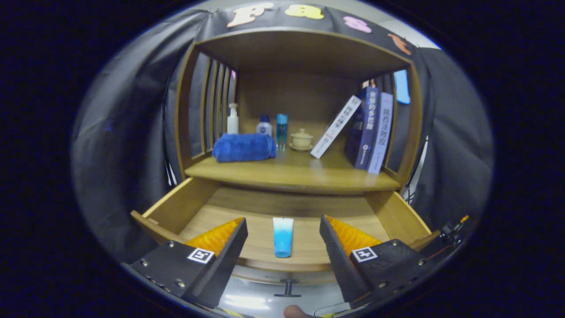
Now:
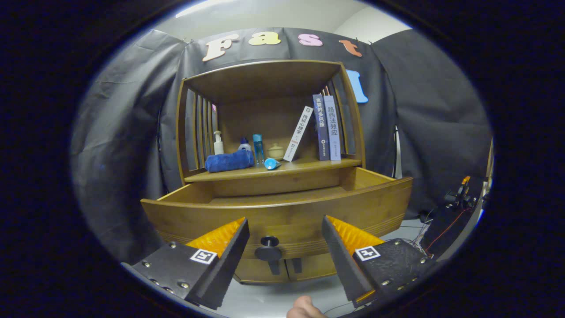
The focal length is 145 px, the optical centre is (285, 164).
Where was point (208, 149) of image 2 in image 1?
[219, 124]
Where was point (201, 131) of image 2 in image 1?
[213, 103]
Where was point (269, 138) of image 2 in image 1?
[295, 120]
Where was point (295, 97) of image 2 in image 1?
[336, 78]
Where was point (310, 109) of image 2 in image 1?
[358, 102]
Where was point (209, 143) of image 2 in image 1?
[221, 117]
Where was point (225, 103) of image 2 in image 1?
[248, 70]
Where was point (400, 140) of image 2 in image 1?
[426, 151]
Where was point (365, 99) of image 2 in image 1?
[408, 99]
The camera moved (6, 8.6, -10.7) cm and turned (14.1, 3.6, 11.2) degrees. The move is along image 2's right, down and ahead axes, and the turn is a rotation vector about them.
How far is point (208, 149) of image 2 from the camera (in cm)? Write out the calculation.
Match in image 1: (219, 124)
Lens distortion: too large to triangulate
Depth by eye ~ 56.0 cm
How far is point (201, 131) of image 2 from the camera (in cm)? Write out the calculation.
Match in image 1: (213, 103)
Lens distortion: too large to triangulate
Depth by eye ~ 49.3 cm
